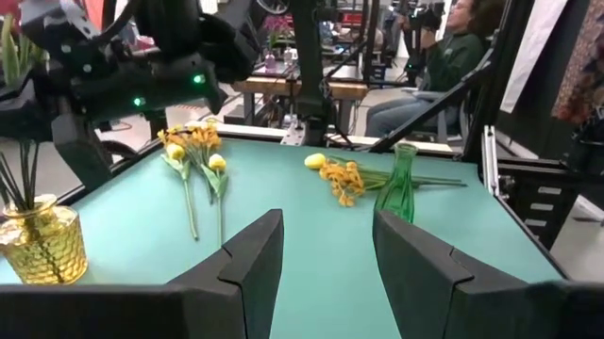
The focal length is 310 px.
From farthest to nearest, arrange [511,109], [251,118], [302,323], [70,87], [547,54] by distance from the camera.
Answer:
[511,109] > [547,54] > [251,118] > [302,323] > [70,87]

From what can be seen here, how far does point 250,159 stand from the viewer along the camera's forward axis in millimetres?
692

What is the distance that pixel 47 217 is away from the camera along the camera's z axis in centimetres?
33.1

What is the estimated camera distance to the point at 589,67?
2183 mm

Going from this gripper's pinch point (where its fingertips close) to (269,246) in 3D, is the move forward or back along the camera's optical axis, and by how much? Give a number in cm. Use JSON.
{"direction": "back", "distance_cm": 3.2}

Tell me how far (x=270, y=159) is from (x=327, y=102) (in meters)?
0.180

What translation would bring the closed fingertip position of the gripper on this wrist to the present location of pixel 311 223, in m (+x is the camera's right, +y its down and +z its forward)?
(0.002, 0.062, 0.378)

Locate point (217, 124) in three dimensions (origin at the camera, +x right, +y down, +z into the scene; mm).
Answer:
(-246, -135, 866)

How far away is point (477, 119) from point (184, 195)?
618mm

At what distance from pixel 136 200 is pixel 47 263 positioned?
0.650 ft

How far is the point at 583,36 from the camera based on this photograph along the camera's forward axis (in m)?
2.258

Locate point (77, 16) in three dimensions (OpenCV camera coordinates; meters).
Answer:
(-0.169, -0.117, 0.226)

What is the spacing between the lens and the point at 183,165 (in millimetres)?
636

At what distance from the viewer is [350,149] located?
0.744 metres

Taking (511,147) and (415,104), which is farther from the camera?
(511,147)

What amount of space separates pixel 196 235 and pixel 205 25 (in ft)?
0.930

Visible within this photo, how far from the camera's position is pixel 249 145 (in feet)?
2.508

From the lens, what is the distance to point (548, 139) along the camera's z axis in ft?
8.729

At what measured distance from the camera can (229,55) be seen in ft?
1.067

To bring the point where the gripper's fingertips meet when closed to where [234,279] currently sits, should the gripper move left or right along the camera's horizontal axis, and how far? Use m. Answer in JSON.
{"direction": "left", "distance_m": 0.024}

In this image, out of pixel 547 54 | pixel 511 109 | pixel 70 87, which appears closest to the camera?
pixel 70 87

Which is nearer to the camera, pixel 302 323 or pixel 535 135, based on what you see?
pixel 302 323

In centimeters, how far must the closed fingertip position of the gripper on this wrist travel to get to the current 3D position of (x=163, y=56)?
25.7

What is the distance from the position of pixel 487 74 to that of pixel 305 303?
0.576 meters

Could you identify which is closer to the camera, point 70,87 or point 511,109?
point 70,87

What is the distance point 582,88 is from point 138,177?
2.983 m

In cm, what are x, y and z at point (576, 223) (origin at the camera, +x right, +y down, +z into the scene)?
(199.7, 37.7, 222.2)
